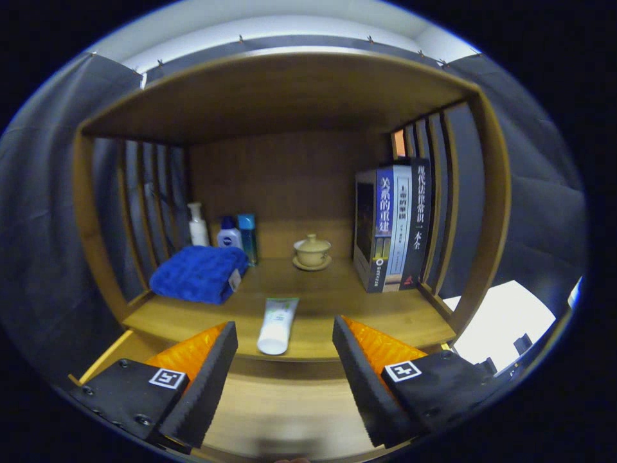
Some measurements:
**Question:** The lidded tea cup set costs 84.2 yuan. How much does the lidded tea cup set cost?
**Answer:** 84.2 yuan

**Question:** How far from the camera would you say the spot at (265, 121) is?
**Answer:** It's about 40.1 cm away.

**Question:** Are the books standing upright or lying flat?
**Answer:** The books are standing upright.

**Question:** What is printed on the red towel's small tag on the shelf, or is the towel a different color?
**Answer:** The towel is blue, not red.

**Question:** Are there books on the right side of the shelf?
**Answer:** Yes, there are.

